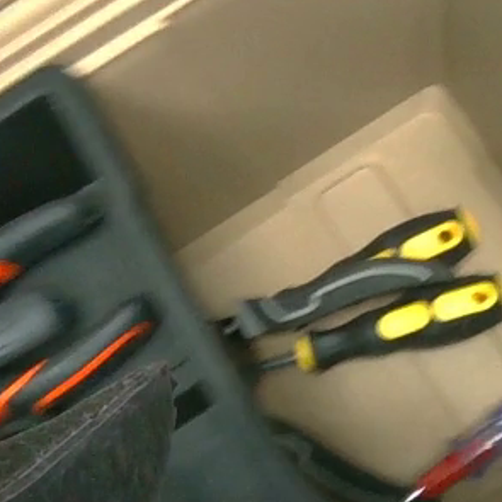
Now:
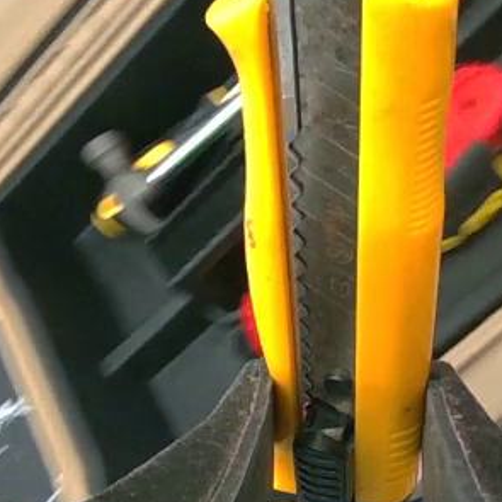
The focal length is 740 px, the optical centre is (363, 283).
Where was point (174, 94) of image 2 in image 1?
out of view
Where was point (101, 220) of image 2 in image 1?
out of view
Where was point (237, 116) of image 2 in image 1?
out of view
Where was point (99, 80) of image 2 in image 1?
out of view
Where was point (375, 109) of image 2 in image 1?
out of view
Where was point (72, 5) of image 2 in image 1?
out of view
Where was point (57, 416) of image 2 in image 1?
out of view
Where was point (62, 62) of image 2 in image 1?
out of view
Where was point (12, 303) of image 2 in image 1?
out of view
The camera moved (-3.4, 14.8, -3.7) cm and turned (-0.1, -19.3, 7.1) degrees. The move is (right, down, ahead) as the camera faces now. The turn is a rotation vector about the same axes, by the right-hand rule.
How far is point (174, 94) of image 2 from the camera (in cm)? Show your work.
Same point in image 1: out of view, so can't triangulate
Depth by eye ≈ 34.6 cm
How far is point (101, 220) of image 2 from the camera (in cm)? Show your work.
Same point in image 1: out of view, so can't triangulate
Depth by eye ≈ 35.3 cm
